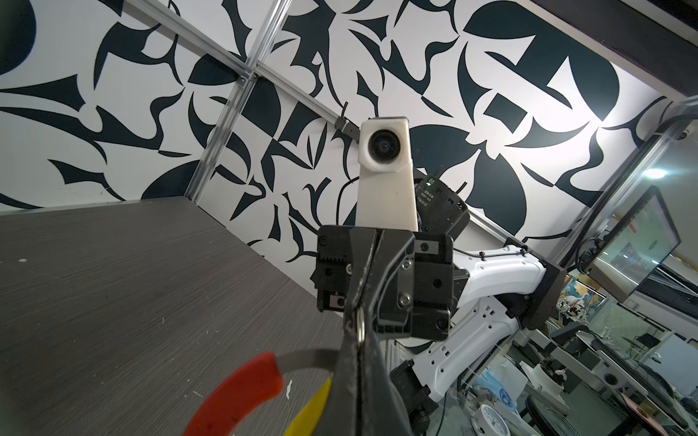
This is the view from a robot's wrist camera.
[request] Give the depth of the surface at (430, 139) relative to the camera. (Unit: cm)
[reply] Approx. 69.3 cm
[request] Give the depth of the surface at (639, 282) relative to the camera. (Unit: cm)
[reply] Approx. 65.6 cm
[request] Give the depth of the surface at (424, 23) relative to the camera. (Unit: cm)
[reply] Approx. 66.5 cm
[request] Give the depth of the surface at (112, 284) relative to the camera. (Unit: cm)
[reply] Approx. 41.9 cm
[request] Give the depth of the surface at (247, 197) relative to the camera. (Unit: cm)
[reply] Approx. 80.1 cm
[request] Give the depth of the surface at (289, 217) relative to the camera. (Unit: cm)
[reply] Approx. 78.6 cm
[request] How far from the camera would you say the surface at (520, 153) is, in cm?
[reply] Approx. 66.3 cm
